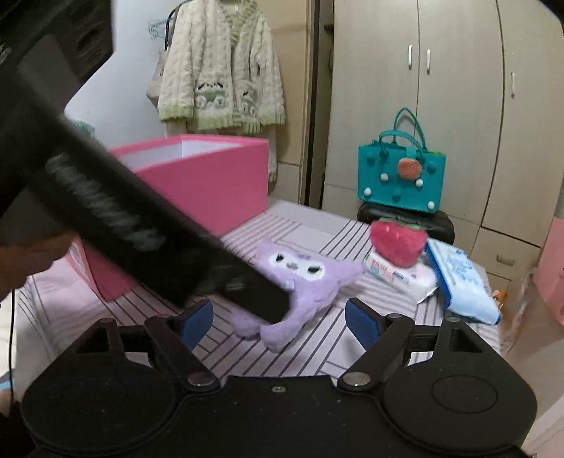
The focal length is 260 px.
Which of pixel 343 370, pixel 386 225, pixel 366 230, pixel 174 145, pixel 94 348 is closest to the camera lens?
pixel 94 348

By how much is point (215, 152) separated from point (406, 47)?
0.912m

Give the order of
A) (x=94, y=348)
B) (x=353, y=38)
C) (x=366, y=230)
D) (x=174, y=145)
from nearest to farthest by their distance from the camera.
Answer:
(x=94, y=348), (x=366, y=230), (x=174, y=145), (x=353, y=38)

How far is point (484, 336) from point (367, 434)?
22.4 centimetres

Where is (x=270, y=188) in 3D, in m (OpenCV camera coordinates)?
(-0.040, -0.283, 1.346)

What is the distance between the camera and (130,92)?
1.077 metres

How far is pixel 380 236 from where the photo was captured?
0.247 m

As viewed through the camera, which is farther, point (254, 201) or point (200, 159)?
point (254, 201)

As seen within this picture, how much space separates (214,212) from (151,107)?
1.336 metres

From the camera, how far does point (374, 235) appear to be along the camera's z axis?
0.253m

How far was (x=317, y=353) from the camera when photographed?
0.566 feet

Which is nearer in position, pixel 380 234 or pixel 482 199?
pixel 380 234

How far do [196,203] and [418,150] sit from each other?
715 millimetres

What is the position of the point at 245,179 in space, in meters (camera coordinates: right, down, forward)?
(-0.042, -0.082, 0.333)

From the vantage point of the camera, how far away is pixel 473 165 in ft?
2.393

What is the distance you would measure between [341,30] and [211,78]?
1.782 ft

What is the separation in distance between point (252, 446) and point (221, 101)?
1029 mm

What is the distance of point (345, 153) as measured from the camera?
3.182ft

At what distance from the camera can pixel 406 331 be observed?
87mm

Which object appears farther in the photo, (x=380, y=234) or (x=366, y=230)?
(x=366, y=230)

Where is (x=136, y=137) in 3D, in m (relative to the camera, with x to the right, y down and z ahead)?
(-0.788, -0.583, 1.221)

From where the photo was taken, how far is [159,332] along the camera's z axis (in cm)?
8.3

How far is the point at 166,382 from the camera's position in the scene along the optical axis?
0.180 feet
